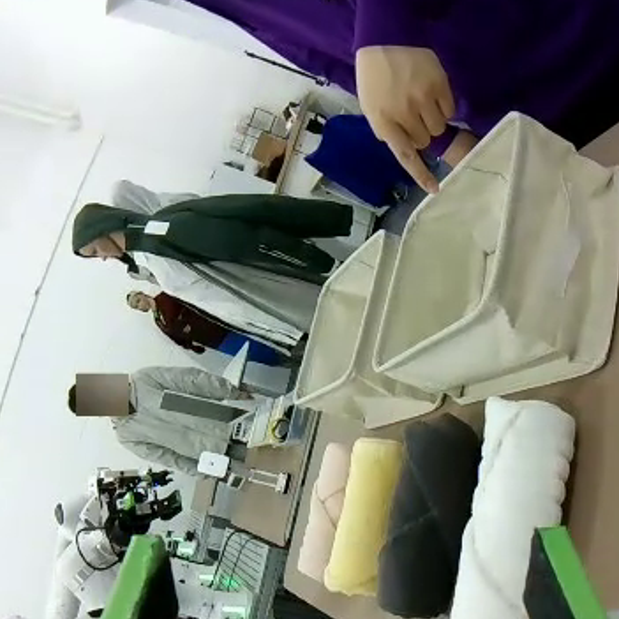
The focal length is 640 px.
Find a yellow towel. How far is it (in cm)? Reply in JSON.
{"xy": [378, 457], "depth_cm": 84.4}
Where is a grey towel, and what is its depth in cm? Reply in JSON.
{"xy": [432, 501], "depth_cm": 65.1}
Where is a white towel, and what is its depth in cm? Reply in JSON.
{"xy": [529, 434], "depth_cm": 51.2}
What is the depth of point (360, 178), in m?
3.214
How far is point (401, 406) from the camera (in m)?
0.887
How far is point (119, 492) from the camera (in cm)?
114.2
